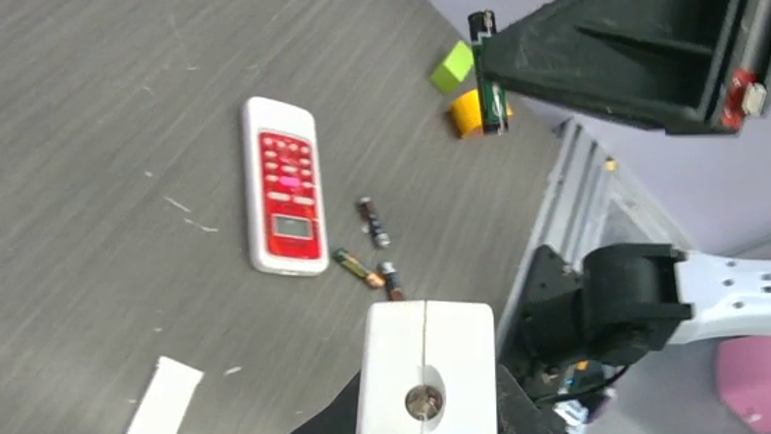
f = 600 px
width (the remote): 2.2in
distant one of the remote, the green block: the green block
